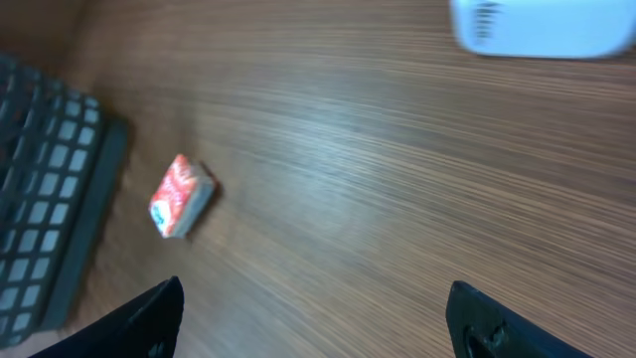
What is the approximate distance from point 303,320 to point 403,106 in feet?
0.606

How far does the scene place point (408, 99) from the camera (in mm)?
248

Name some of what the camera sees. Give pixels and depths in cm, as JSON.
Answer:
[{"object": "scanner", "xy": [542, 25], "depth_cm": 18.1}, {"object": "basket", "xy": [50, 229], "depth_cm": 40.6}, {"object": "packet", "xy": [181, 195], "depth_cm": 32.3}]

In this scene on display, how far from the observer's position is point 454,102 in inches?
9.03

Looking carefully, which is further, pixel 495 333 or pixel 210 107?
pixel 210 107

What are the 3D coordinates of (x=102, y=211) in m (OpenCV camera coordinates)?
(-0.301, 0.047, 0.453)

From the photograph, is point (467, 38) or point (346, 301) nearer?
point (467, 38)

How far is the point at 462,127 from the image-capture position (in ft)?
0.730

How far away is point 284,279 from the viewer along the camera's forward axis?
0.271 metres

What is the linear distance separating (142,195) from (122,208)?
44mm

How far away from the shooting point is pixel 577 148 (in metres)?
0.186

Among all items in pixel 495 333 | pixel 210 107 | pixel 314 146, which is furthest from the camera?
pixel 210 107

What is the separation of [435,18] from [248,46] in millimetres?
205

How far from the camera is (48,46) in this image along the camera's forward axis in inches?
26.51

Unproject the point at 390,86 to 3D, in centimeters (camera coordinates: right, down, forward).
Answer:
(6.1, -7.4, 25.9)

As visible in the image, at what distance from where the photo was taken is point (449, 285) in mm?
206

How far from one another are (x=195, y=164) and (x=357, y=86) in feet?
0.625

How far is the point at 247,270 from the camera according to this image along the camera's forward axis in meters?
0.294
